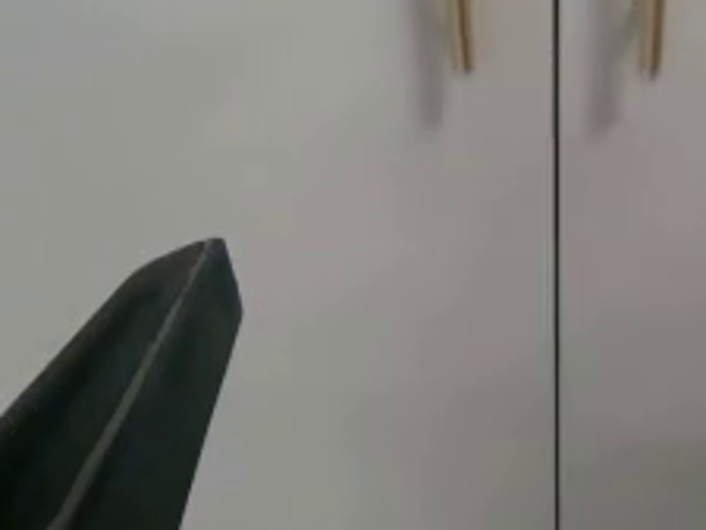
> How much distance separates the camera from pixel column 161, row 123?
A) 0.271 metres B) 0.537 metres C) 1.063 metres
B)
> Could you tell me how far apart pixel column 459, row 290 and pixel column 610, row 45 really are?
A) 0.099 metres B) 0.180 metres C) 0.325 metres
B)
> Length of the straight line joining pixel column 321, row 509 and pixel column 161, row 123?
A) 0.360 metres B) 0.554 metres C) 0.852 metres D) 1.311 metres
A)
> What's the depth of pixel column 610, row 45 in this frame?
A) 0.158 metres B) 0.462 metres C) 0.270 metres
B)
